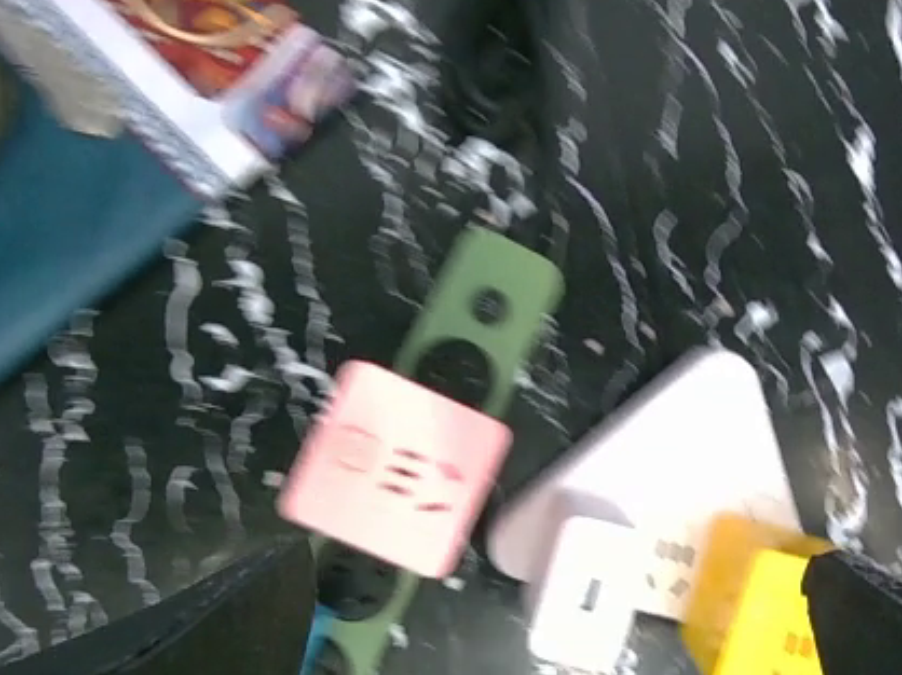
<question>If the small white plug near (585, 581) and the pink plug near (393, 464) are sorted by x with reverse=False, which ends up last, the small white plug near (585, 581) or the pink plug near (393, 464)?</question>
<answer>the small white plug</answer>
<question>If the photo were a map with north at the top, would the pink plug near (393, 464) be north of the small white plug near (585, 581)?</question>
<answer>yes</answer>
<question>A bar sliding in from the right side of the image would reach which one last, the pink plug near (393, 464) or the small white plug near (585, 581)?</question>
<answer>the pink plug</answer>
